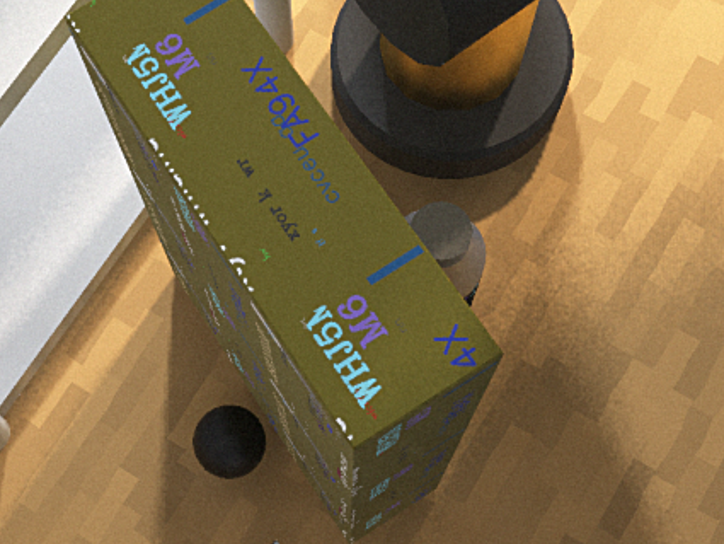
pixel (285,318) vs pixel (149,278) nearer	Pixel (285,318).
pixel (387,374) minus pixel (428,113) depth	-32.0cm.
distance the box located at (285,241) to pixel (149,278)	32.7cm.
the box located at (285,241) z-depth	40.4cm.
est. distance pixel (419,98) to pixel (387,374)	34.3cm.
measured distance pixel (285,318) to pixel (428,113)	33.8cm.
